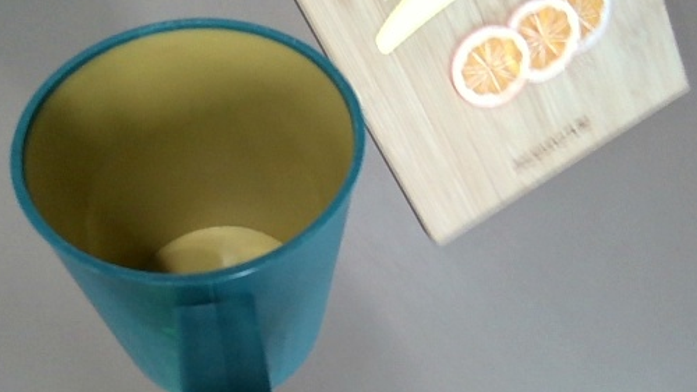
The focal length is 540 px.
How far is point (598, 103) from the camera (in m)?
0.44
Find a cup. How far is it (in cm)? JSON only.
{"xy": [186, 158], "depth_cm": 18.3}
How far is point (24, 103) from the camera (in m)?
0.40
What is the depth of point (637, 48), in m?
0.42
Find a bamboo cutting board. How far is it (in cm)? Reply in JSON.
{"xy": [462, 161], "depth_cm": 44.0}
